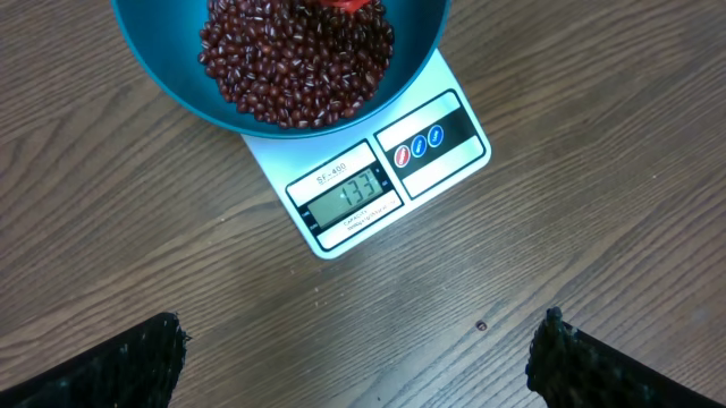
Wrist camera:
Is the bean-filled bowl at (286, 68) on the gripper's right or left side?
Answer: Left!
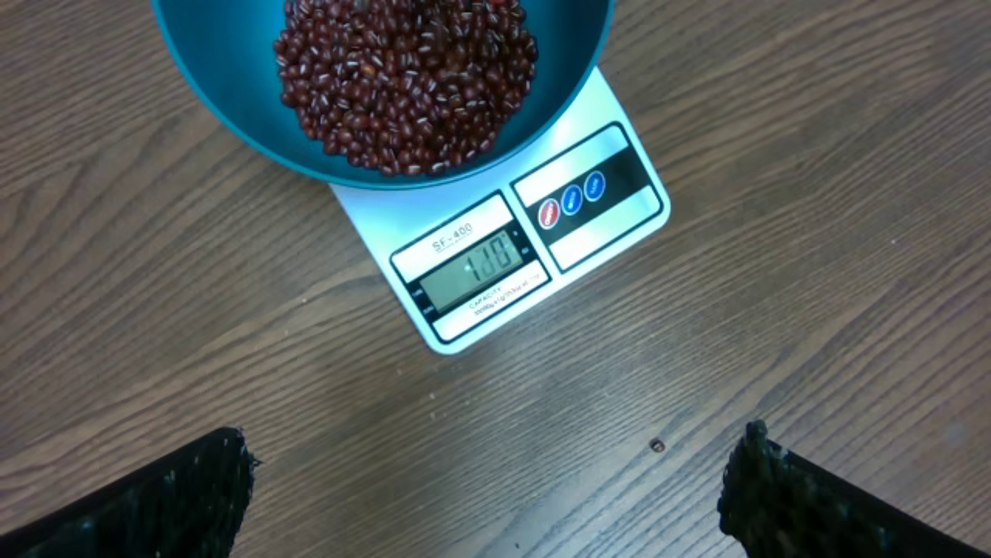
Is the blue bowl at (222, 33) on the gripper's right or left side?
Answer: Left!
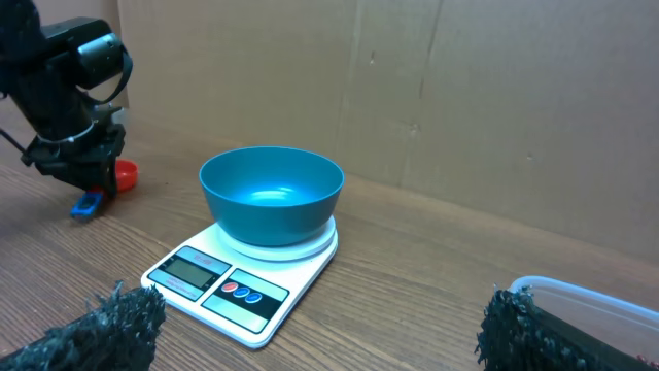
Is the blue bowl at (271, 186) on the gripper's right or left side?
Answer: Left!
